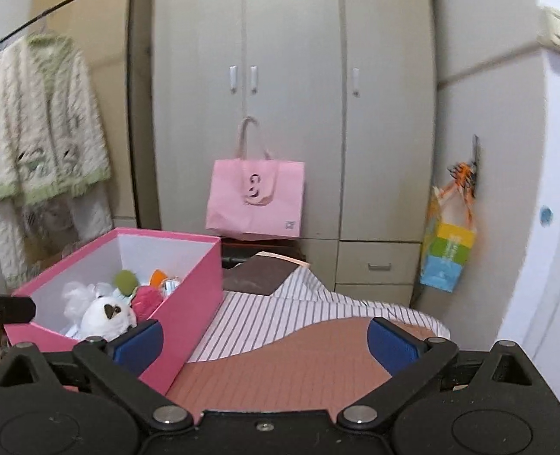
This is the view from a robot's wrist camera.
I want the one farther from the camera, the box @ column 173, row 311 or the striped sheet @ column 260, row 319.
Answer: The striped sheet.
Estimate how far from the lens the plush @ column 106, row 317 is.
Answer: Approx. 34.6 centimeters.
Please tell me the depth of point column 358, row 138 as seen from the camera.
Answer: Approx. 111.8 centimeters.
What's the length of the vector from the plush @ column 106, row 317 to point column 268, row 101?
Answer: Approx. 94.5 centimeters.
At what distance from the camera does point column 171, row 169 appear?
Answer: Approx. 117.7 centimeters.
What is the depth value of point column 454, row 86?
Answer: Approx. 94.0 centimeters.
